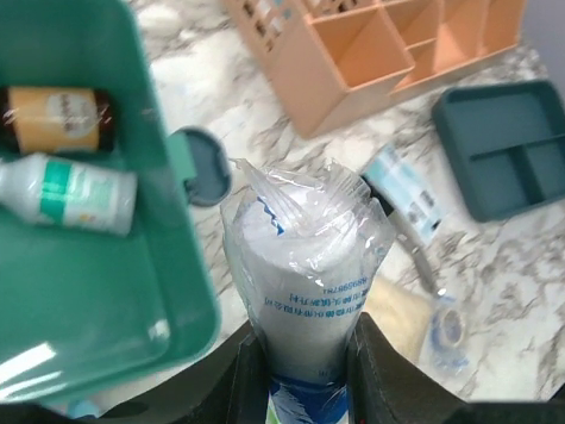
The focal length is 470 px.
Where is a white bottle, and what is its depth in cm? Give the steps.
Location: (48, 191)
Edges: (39, 223), (52, 158)
Span in pixels = √((52 − 39)² + (223 − 158)²) = 66 px
Real span ≈ 4.3 cm
Distance = focal length × real span ÷ span in pixels = 470 × 4.3 ÷ 66 = 30.6 cm
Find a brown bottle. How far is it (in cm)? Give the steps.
Location: (32, 119)
Edges: (30, 87), (30, 151)
Span in pixels = 151 − 87 = 64 px
Real span ≈ 4.2 cm
Distance = focal length × real span ÷ span in pixels = 470 × 4.2 ÷ 64 = 30.8 cm
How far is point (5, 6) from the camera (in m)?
0.25
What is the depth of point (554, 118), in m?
0.62
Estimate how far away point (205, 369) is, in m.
0.10
